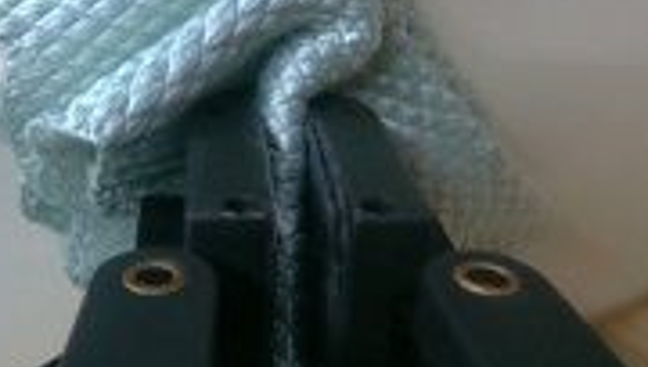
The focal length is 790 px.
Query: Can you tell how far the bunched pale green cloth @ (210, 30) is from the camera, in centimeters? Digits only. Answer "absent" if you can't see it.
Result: 9.1
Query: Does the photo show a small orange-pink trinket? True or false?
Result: false
